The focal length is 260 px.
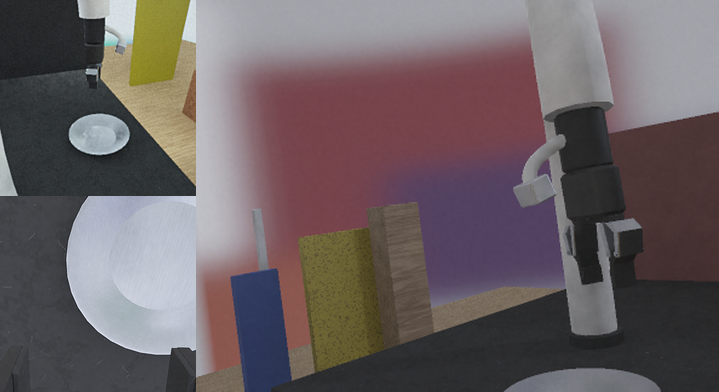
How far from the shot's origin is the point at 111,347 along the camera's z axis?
279 millimetres

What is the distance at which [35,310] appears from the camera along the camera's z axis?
0.863 feet

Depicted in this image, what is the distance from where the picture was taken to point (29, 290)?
0.839ft

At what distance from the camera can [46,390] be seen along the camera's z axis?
0.29 meters

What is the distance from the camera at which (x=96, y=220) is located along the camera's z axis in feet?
0.73

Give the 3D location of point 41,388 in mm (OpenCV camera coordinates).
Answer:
(-66, 111, 294)

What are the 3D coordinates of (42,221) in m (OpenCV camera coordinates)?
(-0.052, -0.068, 0.235)

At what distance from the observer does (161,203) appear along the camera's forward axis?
0.753 ft

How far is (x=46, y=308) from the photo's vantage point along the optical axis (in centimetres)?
26.3

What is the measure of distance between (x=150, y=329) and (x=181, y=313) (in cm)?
3.4

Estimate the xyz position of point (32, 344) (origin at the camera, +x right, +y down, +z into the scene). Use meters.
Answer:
(-0.072, 0.056, 0.276)

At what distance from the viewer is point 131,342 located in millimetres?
253

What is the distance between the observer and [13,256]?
244mm
